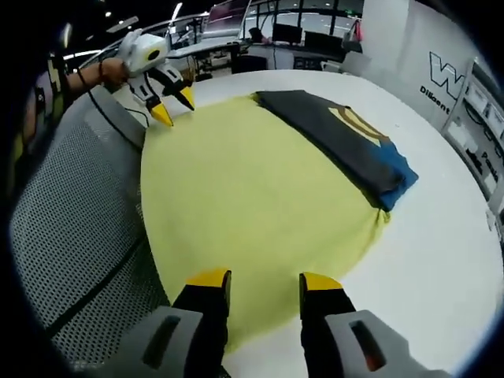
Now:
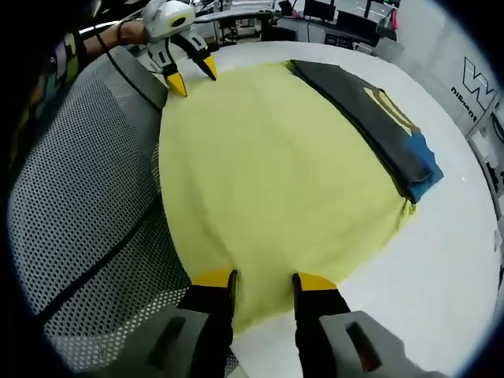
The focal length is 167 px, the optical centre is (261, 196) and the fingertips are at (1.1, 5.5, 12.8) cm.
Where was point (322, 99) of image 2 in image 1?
[287, 127]
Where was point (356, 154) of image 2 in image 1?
[323, 176]
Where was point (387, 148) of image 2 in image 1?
[355, 164]
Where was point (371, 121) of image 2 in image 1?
[336, 141]
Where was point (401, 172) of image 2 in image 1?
[371, 185]
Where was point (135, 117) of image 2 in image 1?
[116, 156]
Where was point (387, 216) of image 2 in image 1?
[362, 228]
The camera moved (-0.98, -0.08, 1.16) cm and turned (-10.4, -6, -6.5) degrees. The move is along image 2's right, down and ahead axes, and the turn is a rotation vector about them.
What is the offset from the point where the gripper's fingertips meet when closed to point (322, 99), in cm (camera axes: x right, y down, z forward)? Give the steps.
In image 1: (287, 127)
Lens distortion: too large to triangulate
Depth ≈ 20.9 cm
Right of the camera ≈ 9.2 cm
Down from the camera ≈ -14.7 cm
From the fingertips = (right, down, depth) − fingertips = (9.2, -14.7, 20.9) − (1.1, 5.5, 12.8) = (8.1, -20.2, 8.1) cm
Between the fingers? no
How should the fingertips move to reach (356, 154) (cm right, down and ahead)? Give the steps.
In image 1: (323, 176)
Lens distortion: too large to triangulate
Depth ≈ 16.5 cm
Right of the camera ≈ 10.9 cm
Down from the camera ≈ -4.8 cm
From the fingertips = (right, down, depth) − fingertips = (10.9, -4.8, 16.5) − (1.1, 5.5, 12.8) = (9.8, -10.3, 3.7) cm
Between the fingers? no
